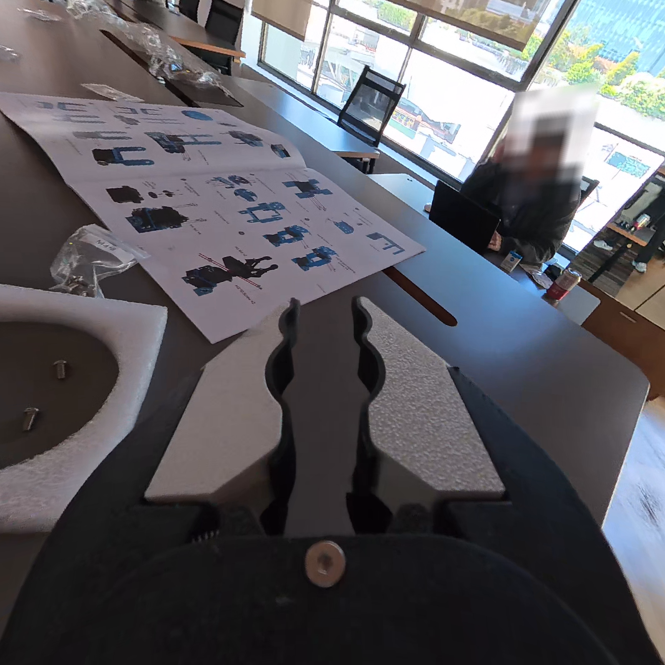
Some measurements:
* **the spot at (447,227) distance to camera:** 58.4 inches.
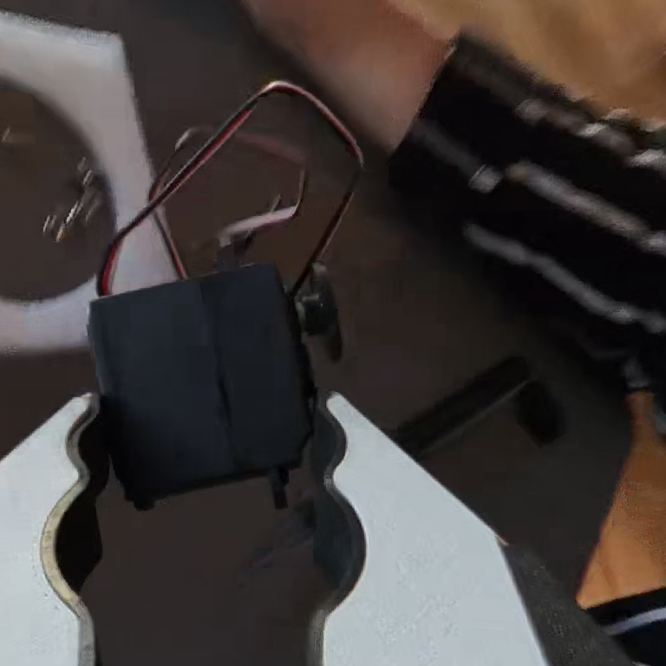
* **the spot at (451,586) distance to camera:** 3.4 inches.
